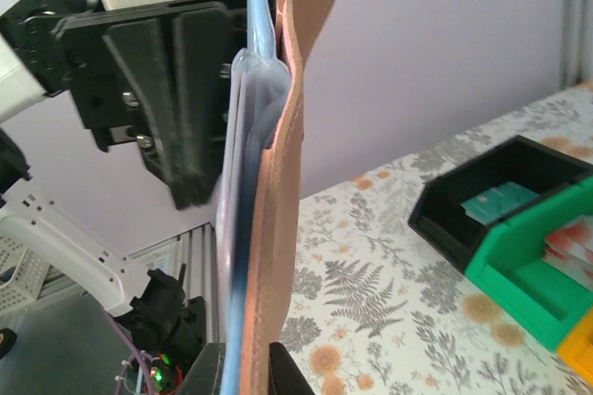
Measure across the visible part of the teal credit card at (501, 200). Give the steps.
Real size ≈ 8.3 cm
Opposite edges: (469, 217), (524, 188)
Size in the image = √((524 - 469)² + (217 - 188)²) = 62 px
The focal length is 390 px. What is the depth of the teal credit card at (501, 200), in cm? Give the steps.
Distance from the camera = focal length × real size / size in the image = 390 × 8.3 / 62 = 52.2 cm
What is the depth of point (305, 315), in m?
0.561
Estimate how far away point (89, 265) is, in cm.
45.7
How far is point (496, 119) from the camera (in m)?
0.697
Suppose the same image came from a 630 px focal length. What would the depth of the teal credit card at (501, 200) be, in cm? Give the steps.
Distance from the camera = focal length × real size / size in the image = 630 × 8.3 / 62 = 84.3 cm
